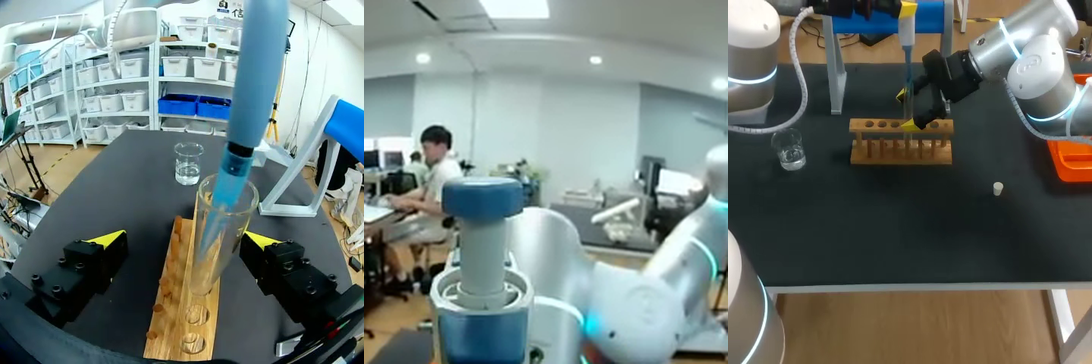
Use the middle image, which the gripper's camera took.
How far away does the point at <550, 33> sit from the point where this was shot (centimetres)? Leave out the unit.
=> 360.6
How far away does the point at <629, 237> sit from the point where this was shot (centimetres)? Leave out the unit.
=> 192.5
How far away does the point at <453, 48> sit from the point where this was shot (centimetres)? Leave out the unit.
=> 410.6
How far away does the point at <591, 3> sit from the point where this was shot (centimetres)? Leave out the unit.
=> 283.6
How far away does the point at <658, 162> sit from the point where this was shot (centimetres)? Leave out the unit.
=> 514.3
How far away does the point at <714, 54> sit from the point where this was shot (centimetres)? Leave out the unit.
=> 346.2
